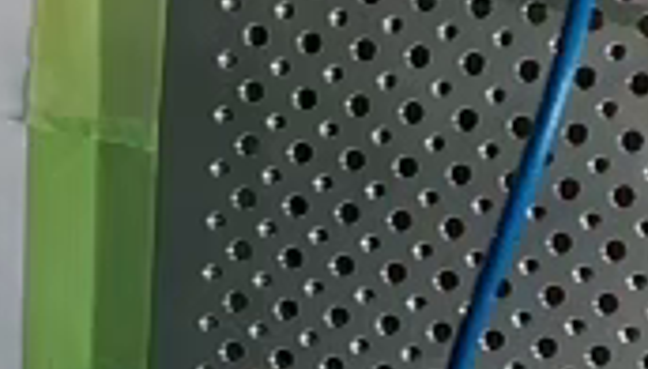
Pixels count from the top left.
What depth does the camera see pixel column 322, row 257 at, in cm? 43
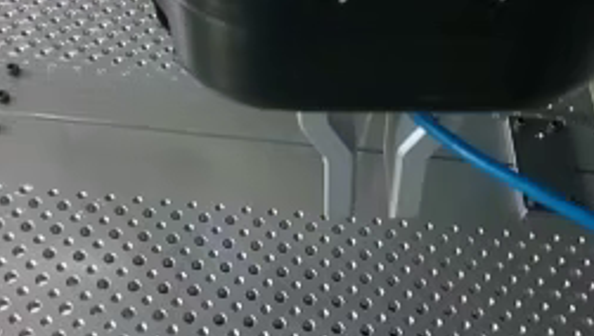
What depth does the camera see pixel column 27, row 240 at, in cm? 50
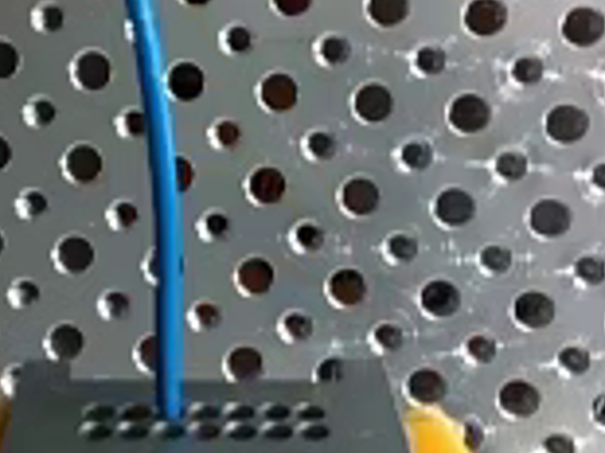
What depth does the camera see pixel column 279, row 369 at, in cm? 26
